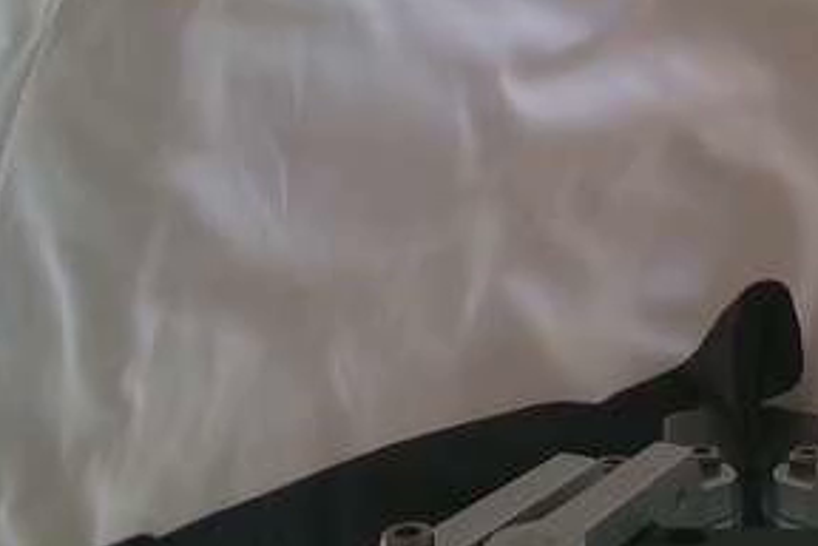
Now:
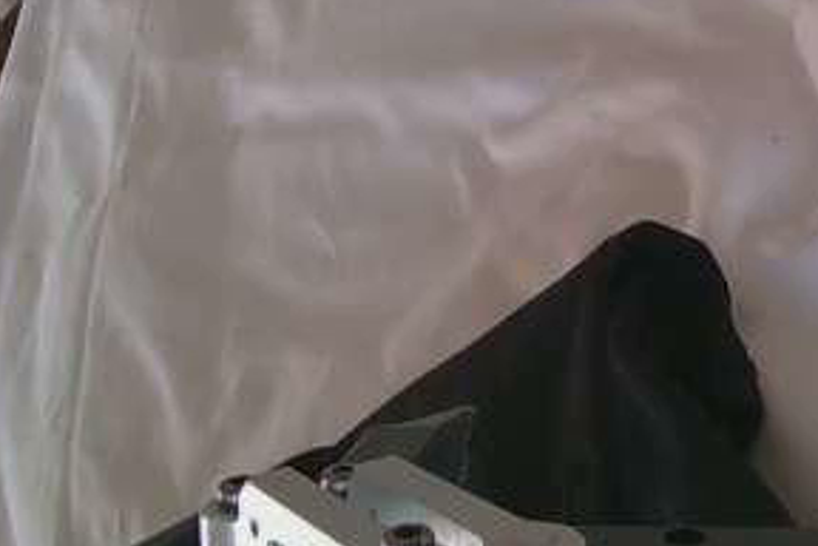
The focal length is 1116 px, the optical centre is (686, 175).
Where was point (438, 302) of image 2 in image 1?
[416, 296]
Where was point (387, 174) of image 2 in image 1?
[370, 94]
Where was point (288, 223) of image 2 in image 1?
[240, 130]
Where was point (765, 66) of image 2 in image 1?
out of view
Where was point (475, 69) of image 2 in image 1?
out of view
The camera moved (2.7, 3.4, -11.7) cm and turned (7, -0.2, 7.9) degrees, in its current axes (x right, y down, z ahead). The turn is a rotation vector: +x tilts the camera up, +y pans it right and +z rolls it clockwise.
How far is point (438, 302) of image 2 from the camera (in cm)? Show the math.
Match in image 1: (416, 296)
Lens distortion: small
Corrected for the turn = (416, 296) rotated by (-7, 0.2, -7.9) degrees = (443, 473)
Disparity in y = 473 − 302 = 171 px
Pixels from centre = 473 − 175 = 298 px
Depth = (focal length × move down − pixels from centre × move ahead) / disparity = (1116 × 3.4 − 298 × (-11.7)) / 171 = (3794.4 − (-3486.6)) / 171 = 7281 / 171 = 42.6 cm
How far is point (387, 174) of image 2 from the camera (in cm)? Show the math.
Match in image 1: (370, 94)
Lens distortion: small
Corrected for the turn = (370, 94) rotated by (-7, 0.2, -7.9) degrees = (375, 274)
Disparity in y = 274 − 174 = 100 px
Pixels from centre = 274 − 175 = 99 px
Depth = (focal length × move down − pixels from centre × move ahead) / disparity = (1116 × 3.4 − 99 × (-11.7)) / 100 = (3794.4 − (-1158.3)) / 100 = 4952.7 / 100 = 49.5 cm
